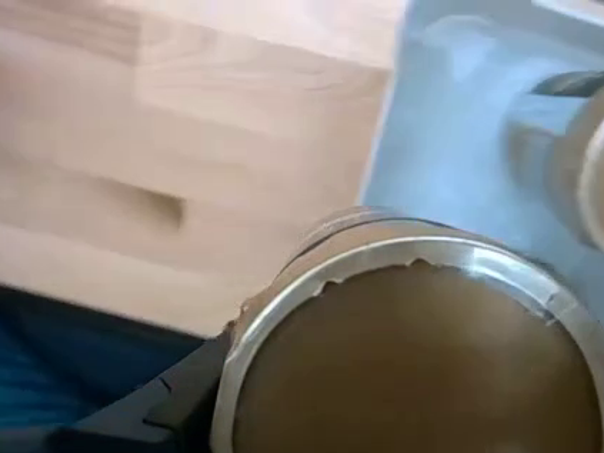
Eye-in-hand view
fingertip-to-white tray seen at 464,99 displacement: 4.6 centimeters to the right, 4.9 centimeters up, 15.1 centimeters forward
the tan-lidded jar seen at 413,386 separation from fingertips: 4.1 centimeters
